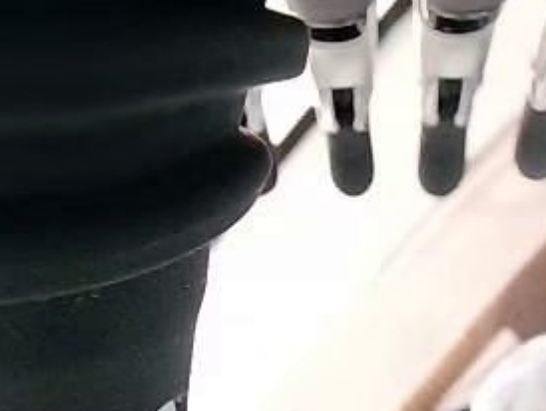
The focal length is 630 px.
> The surface at (x=333, y=398) is how far from the camera, in centimetres?
87.8
> Estimate the camera's range to the surface at (x=431, y=380). Give it in centimetres.
34.3
> Range to the surface at (x=70, y=212), in centimetres?
5.9
> distance the surface at (x=431, y=380) and the surface at (x=453, y=304)
Give it in centimetres.
47.5
